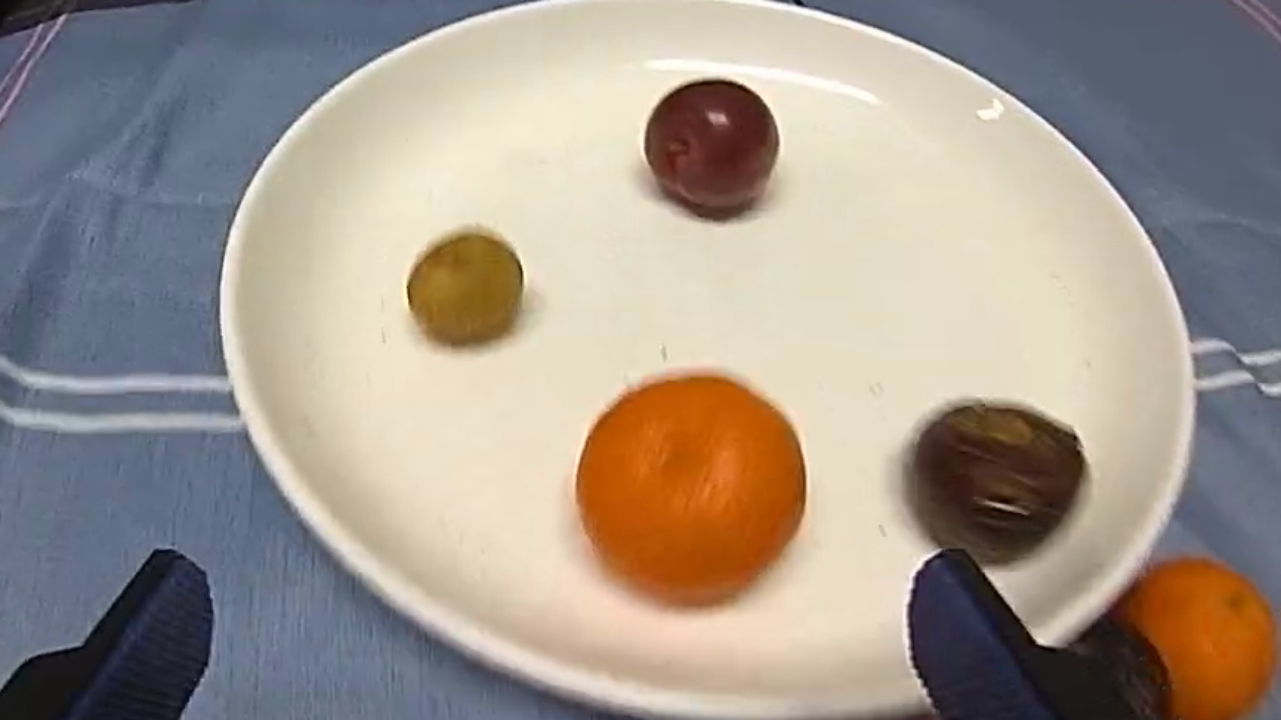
Query: Of the left or right border of the picture, which does the white oval plate @ x=928, y=253 sit away from?
Result: left
Query: If only the right half of the picture were blacked out, would the white oval plate @ x=928, y=253 be mostly blacked out too?
Result: yes
Query: To increase the gap between the dark red grape-like fruit @ x=706, y=132 and the yellow-green fruit @ x=468, y=280 by moving only the dark red grape-like fruit @ x=706, y=132, do I sweep it left or right in the image?
Result: right
Query: Two claims: the yellow-green fruit @ x=468, y=280 is to the left of the dark red grape-like fruit @ x=706, y=132, or the yellow-green fruit @ x=468, y=280 is to the right of the dark red grape-like fruit @ x=706, y=132, from the camera's view. Which direction appears in the true claim: right or left?
Result: left
